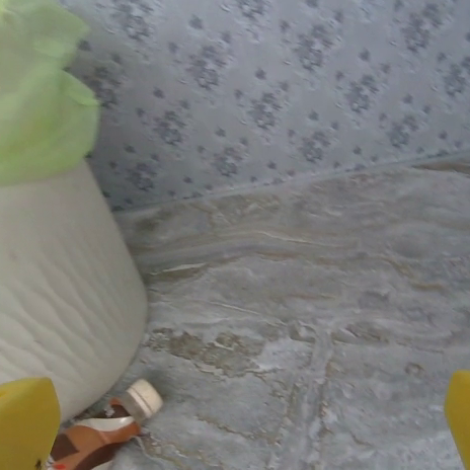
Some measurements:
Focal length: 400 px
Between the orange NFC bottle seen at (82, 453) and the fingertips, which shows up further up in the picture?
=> the fingertips
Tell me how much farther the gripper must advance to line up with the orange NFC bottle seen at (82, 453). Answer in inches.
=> 5.3 inches
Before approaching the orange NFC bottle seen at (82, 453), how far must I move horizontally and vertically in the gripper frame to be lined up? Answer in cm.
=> 12.8 centimetres to the left, 20.3 centimetres down
